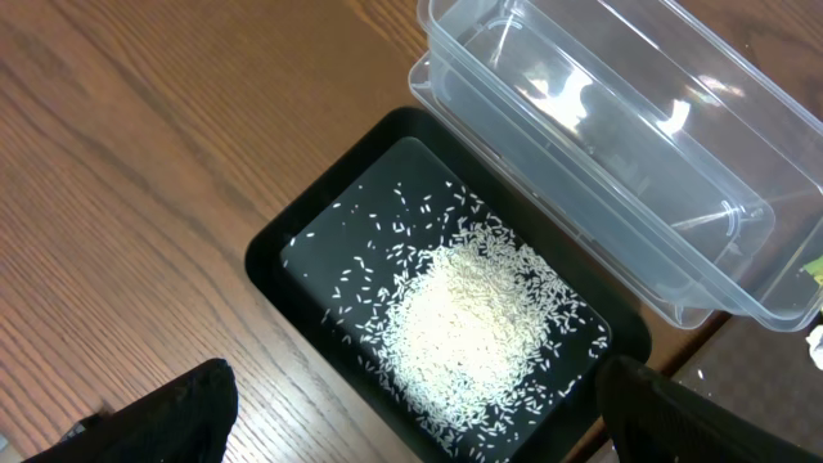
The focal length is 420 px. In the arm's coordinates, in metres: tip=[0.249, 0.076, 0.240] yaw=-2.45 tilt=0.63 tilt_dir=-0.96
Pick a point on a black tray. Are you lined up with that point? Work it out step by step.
Black tray: pixel (289, 287)
Going straight down, the gripper lands at: (394, 325)
Offset right in the picture ~ -0.084 m
Offset up in the picture ~ 0.028 m
Picture right, in the arm's axes = (cos(yaw), sin(yaw)) = (cos(-2.45), sin(-2.45)) = (-0.770, -0.638)
Picture up, in the arm's axes = (-sin(yaw), cos(yaw)) = (0.638, -0.770)
Move = offset right * picture right + offset up * picture up = -0.084 * (-0.770, -0.638) + 0.028 * (0.638, -0.770) = (0.083, 0.032) m
Goal = tip + move = (0.249, 0.076) + (0.083, 0.032) = (0.332, 0.108) m
Distance to move = sqrt(0.083**2 + 0.032**2) = 0.089 m
Lined up (within 0.02 m)? 0.089 >= 0.02, so no
